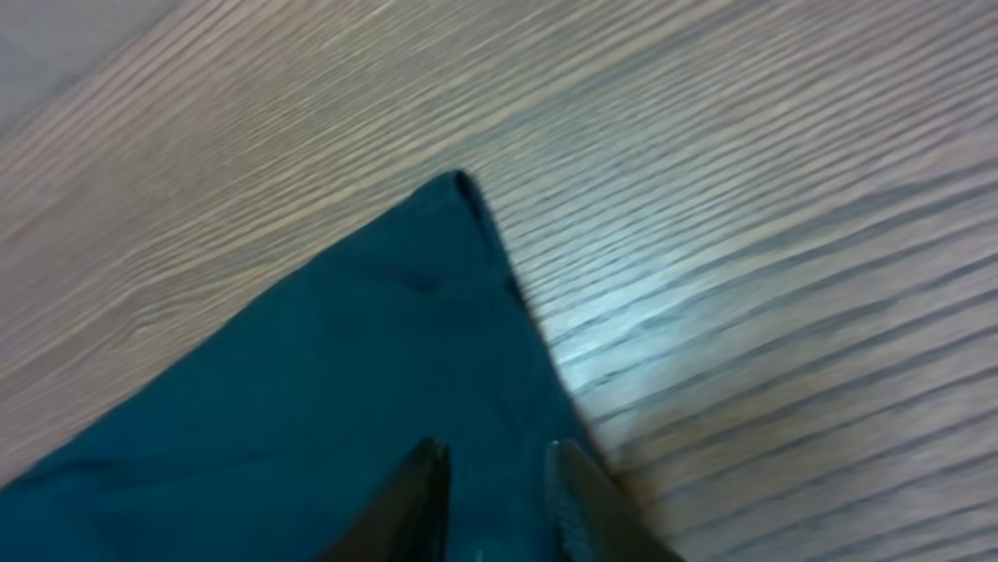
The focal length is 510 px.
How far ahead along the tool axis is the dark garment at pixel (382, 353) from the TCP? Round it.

10 cm

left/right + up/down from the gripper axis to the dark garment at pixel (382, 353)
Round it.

left: 5 cm and down: 4 cm

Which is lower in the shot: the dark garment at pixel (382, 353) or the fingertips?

the fingertips

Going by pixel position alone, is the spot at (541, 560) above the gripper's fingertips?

no

